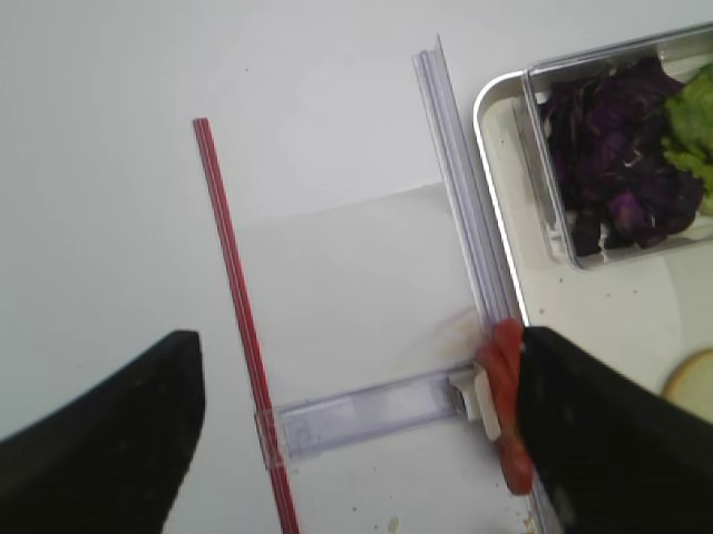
Say whether the arm needs to shift left or right to align with the tomato slices at x=506, y=389.
Confirmed: right.

From the camera, how far is the tomato slices at x=506, y=389? Answer in cm.
That's 31.6 cm.

To aim at the tomato slices at x=506, y=389, must I shift up or down in what my camera sees?
Head down to aim at the tomato slices at x=506, y=389.

